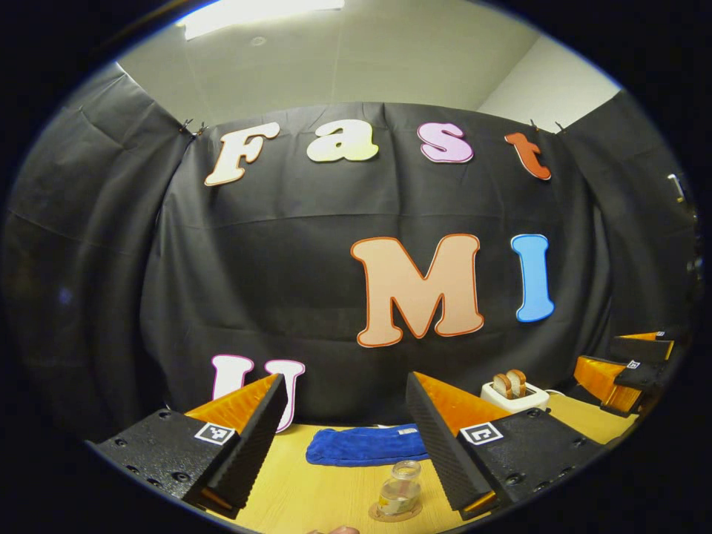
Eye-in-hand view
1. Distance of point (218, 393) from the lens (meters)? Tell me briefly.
Point (218, 393) sits about 0.492 meters away.
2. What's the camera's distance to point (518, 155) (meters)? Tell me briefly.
Roughly 0.672 meters.
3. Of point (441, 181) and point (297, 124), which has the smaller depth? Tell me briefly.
Going with point (441, 181).
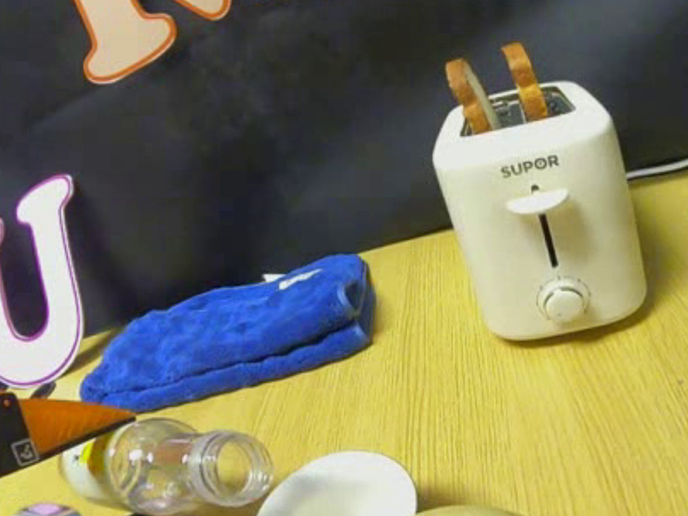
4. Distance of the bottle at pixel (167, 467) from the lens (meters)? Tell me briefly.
The bottle at pixel (167, 467) sits about 0.245 meters away.
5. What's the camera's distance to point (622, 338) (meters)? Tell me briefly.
Roughly 0.344 meters.
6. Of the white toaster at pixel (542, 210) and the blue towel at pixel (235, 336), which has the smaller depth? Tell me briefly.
Going with the white toaster.
